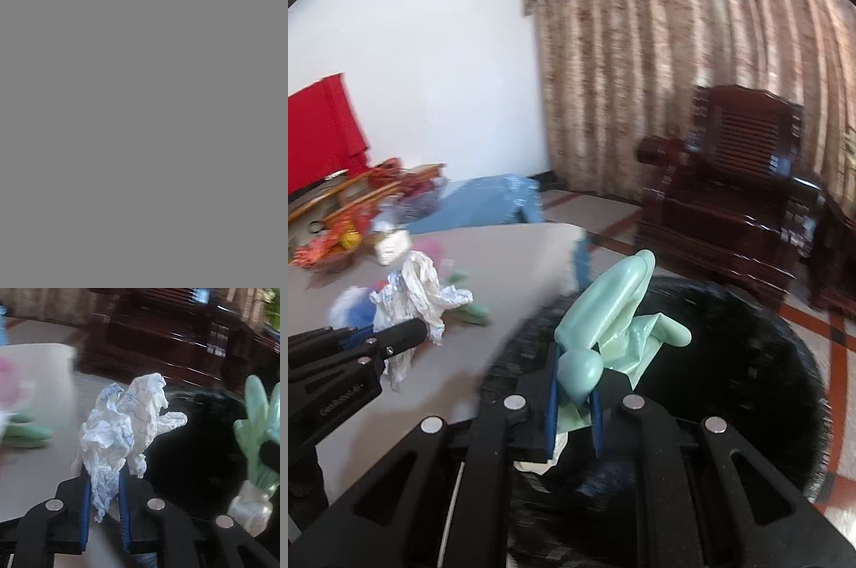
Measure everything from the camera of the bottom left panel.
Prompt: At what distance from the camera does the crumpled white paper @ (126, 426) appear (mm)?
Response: Estimated at 108 millimeters.

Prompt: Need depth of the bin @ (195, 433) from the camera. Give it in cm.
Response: About 40.5 centimeters from the camera.

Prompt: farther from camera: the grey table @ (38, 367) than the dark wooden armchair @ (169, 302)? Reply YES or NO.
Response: NO

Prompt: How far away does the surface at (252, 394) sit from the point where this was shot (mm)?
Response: Maybe 169 millimeters.

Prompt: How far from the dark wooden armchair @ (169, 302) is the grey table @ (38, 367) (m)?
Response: Somewhere around 1.398 meters.

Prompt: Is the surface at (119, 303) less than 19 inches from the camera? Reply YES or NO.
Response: NO

